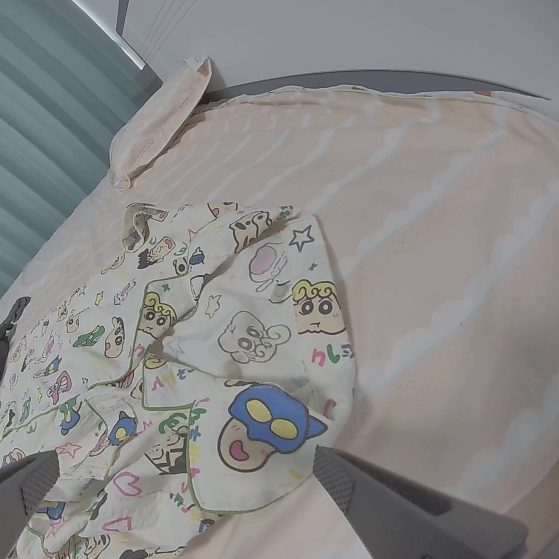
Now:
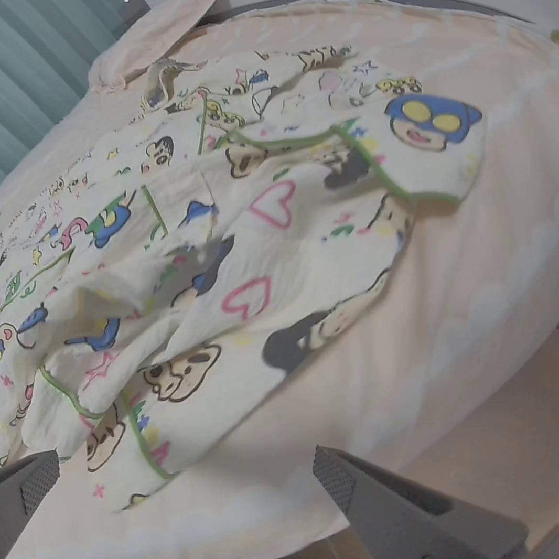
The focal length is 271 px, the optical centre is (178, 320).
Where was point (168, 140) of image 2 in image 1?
[121, 323]
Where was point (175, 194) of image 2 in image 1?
[108, 407]
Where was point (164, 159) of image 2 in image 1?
[119, 341]
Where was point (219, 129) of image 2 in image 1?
[149, 335]
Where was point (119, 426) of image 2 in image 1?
[67, 557]
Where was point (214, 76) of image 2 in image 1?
[174, 232]
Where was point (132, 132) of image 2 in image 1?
[113, 278]
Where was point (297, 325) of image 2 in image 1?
[140, 549]
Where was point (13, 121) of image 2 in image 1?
[47, 191]
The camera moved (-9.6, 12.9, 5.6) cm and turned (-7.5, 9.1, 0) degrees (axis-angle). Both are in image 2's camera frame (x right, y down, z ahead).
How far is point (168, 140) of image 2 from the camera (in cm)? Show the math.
Same point in image 1: (121, 323)
Lens distortion: too large to triangulate
Depth ≈ 21.7 cm
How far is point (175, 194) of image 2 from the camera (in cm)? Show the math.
Same point in image 1: (108, 407)
Lens distortion: too large to triangulate
Depth ≈ 16.9 cm
